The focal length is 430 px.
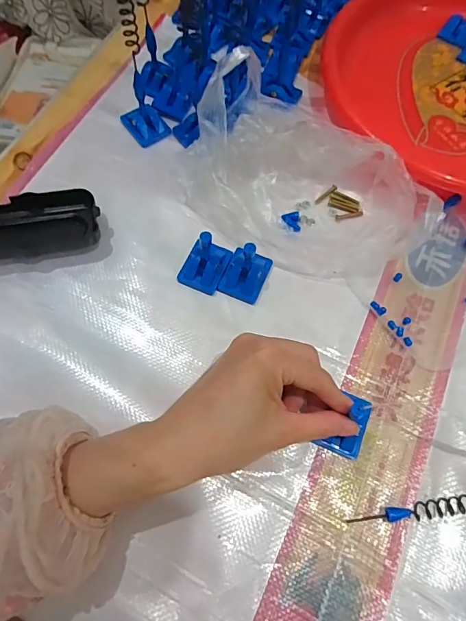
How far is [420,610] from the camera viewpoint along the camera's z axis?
0.899ft

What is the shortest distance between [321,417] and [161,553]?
13.8 cm

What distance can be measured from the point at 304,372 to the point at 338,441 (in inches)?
2.72

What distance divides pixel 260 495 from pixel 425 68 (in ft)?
1.540

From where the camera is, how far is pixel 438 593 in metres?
0.278

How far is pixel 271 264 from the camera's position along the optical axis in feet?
1.210

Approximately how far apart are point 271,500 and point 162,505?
0.245 ft

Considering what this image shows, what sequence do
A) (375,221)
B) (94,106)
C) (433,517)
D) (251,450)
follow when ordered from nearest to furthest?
(251,450)
(433,517)
(375,221)
(94,106)

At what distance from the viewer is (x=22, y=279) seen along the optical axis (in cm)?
35.0

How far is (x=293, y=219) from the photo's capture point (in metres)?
0.384

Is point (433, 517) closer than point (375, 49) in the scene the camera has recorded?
Yes

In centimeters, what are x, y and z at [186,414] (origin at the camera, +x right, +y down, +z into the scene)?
(-2.8, 6.3, 26.0)

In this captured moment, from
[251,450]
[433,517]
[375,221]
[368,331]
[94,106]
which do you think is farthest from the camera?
[94,106]

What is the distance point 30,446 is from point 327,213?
0.303 metres

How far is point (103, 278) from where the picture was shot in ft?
1.174

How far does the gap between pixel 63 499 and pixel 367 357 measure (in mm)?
236

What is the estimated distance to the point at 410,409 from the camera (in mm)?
323

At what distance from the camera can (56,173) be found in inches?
15.61

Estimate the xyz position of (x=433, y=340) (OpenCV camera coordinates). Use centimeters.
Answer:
(16.2, 2.4, 34.4)

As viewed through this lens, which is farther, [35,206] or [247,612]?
[35,206]

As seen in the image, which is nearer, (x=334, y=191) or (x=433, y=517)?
(x=433, y=517)

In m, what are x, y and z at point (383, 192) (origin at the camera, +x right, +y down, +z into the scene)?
(0.137, -0.108, 0.388)

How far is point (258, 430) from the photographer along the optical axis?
0.855 ft
